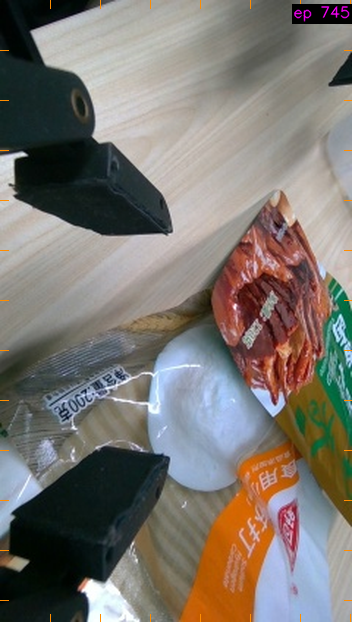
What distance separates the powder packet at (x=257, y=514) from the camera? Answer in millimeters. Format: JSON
{"estimate_mm": 168}
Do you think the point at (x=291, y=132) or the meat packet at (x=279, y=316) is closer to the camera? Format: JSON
{"estimate": "meat packet at (x=279, y=316)"}
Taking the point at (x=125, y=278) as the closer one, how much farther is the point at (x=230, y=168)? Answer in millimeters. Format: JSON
{"estimate_mm": 45}
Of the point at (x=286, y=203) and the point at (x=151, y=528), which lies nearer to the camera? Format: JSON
{"estimate": "point at (x=151, y=528)"}
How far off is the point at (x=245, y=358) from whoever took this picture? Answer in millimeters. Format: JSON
{"estimate_mm": 161}
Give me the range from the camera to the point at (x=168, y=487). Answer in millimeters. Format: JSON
{"estimate_mm": 141}
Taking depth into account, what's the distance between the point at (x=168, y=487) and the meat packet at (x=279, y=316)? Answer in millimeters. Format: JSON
{"estimate_mm": 109}
